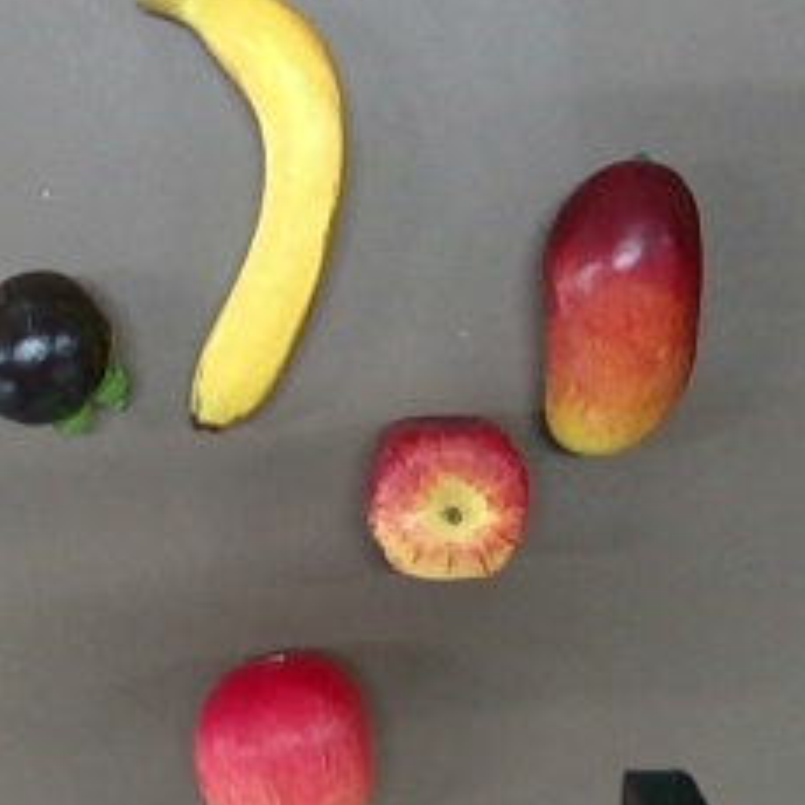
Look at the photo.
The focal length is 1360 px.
**What's the distance from my viewpoint to the apple at column 449, row 481?
(a) 534 mm
(b) 923 mm**
(a) 534 mm

**Width of the apple at column 449, row 481 greater than 30 mm?
(a) Yes
(b) No**
(a) Yes

**What depth would a depth sensor at the camera report for the banana?
(a) 544 mm
(b) 361 mm
(c) 820 mm
(d) 1234 mm**
(a) 544 mm

